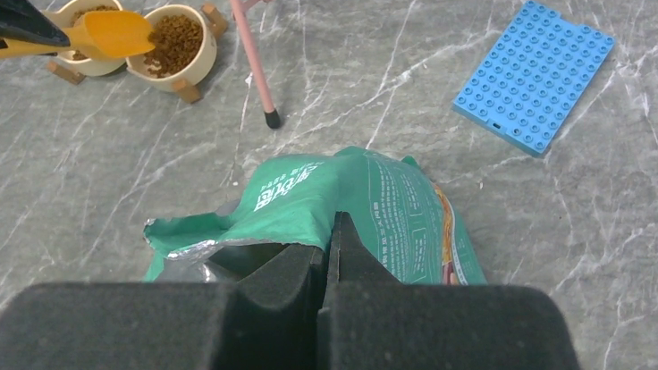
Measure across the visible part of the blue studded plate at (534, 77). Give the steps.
Real size ≈ 12.8 cm
Edge pixels: (493, 47), (576, 101)
Size in the image = √((576 - 493)² + (101 - 47)²) = 99 px
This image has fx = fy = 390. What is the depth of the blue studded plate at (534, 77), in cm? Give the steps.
Distance = focal length · real size / size in the image = 390 · 12.8 / 99 = 50.4 cm
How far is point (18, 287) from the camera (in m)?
0.55
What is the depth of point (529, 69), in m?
0.51
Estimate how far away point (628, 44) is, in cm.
51.9
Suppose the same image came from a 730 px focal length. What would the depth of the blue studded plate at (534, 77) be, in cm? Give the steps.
Distance = focal length · real size / size in the image = 730 · 12.8 / 99 = 94.4 cm
